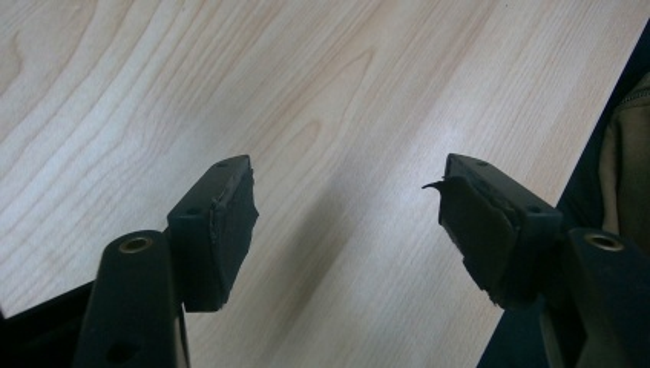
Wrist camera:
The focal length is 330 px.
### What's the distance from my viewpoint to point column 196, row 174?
15.0 centimetres

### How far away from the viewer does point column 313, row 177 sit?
15.7 centimetres

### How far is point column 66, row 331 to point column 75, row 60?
14.0 centimetres

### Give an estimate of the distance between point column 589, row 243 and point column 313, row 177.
11.1 centimetres

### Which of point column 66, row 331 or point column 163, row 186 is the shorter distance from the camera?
point column 66, row 331

